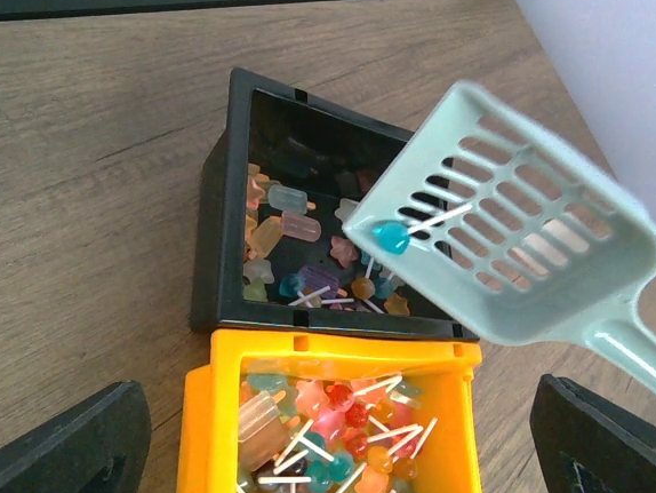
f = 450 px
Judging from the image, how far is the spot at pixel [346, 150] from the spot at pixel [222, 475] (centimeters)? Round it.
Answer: I get 18 centimeters.
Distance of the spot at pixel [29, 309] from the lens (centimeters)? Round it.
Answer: The depth is 20 centimeters.
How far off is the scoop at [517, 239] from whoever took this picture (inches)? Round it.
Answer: The depth is 8 inches.
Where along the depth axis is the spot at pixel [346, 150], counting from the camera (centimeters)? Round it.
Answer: The depth is 27 centimeters.
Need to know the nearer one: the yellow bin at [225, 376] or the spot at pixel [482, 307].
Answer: The nearer one is the yellow bin at [225, 376].
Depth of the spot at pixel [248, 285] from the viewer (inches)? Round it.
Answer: It's 10 inches away.
